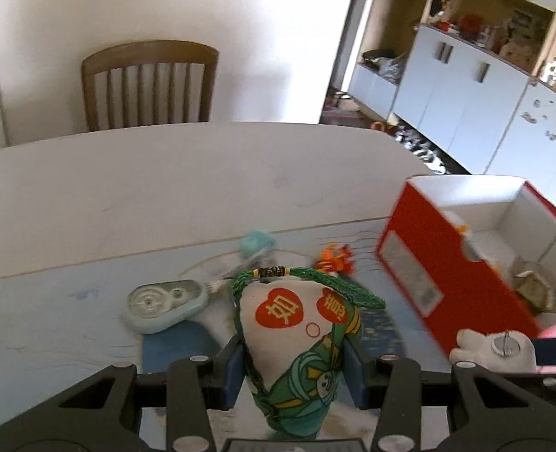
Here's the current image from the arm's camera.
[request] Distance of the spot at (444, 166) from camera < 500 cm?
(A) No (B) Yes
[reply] (B) Yes
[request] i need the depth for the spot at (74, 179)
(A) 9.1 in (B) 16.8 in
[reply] (B) 16.8 in
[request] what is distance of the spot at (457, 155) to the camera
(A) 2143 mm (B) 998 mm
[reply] (A) 2143 mm
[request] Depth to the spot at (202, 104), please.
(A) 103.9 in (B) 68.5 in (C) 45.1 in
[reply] (C) 45.1 in
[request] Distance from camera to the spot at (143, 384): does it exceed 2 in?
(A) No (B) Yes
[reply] (B) Yes
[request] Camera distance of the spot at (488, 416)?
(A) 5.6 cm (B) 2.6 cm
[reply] (A) 5.6 cm
